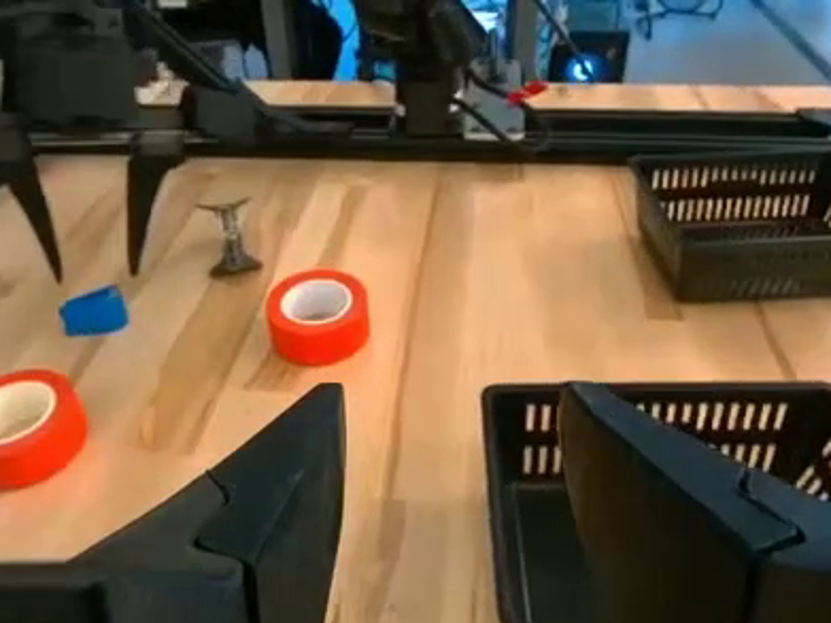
What is the current distance between the fingertips and the blue tape roll at (92, 313)? [inches]
14.6
